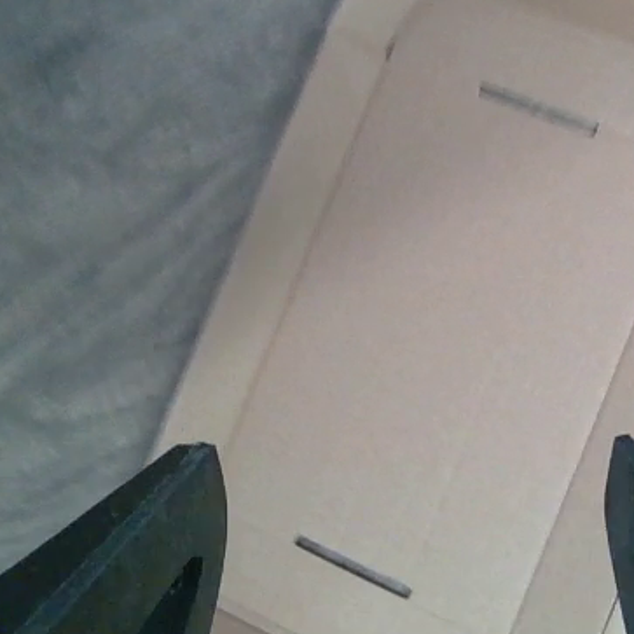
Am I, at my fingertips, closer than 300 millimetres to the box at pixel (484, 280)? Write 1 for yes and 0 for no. 1
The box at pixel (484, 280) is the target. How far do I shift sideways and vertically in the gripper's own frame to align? 28 millimetres to the right, then 60 millimetres down
